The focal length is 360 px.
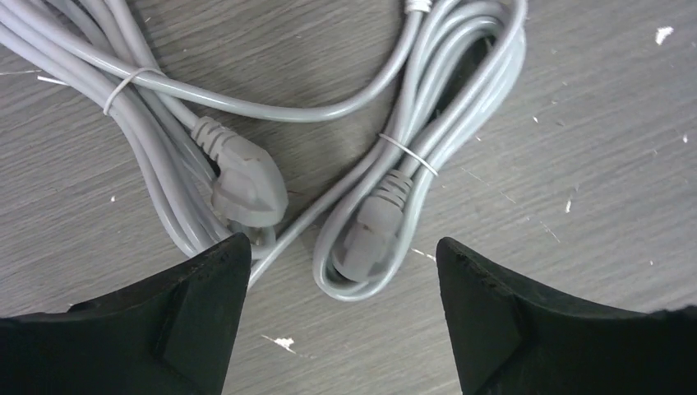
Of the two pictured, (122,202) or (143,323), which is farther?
(122,202)

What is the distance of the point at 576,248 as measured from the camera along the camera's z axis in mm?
218

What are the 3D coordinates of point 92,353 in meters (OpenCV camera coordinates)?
(-0.042, 0.025, 0.057)

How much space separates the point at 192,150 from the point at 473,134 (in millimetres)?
142

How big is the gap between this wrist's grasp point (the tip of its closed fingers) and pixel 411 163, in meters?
0.057

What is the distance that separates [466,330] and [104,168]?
19.2cm

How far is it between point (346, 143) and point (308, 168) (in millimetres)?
25

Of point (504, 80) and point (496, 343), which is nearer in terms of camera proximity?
point (496, 343)

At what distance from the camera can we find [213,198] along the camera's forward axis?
0.521ft

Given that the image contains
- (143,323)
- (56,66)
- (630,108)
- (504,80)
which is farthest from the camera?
(630,108)

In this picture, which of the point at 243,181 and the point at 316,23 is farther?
the point at 316,23

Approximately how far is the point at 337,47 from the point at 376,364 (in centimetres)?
19.0

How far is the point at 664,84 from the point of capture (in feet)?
0.659

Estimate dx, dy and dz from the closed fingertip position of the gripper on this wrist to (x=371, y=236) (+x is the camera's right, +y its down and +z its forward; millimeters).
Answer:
(13, -1, 15)

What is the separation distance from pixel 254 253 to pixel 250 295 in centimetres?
5.4

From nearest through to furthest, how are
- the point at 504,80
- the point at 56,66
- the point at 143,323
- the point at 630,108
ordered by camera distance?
the point at 143,323
the point at 56,66
the point at 504,80
the point at 630,108

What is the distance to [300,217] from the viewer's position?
0.634 ft

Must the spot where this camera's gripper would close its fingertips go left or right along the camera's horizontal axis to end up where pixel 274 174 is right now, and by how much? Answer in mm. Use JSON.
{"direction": "left", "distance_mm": 31}

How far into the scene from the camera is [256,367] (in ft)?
0.720

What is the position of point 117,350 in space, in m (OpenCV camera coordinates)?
(-0.041, 0.027, 0.063)

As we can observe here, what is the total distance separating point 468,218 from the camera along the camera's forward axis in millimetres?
209

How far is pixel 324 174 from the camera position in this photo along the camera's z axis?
7.78 inches

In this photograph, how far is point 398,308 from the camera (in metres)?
0.218

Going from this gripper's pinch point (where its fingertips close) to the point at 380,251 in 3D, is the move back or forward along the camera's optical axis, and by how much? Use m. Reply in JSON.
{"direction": "forward", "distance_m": 0.019}

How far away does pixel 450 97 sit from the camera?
0.622ft

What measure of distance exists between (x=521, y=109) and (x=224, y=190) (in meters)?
0.164

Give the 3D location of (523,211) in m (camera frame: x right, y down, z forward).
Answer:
(0.105, 0.007, 0.211)
